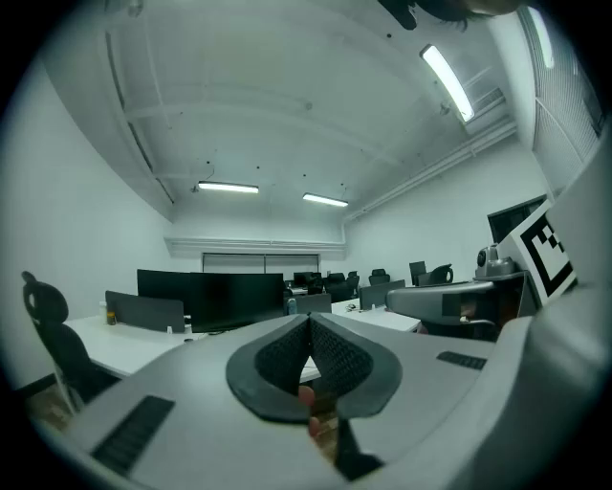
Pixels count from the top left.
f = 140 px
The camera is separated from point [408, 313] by 10 centimeters.
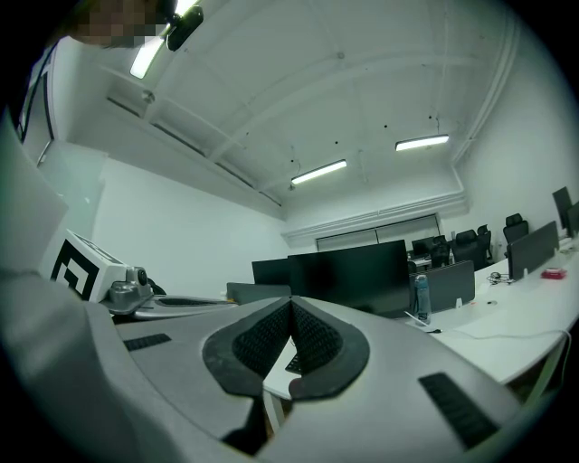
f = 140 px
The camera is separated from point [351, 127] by 217 centimeters.
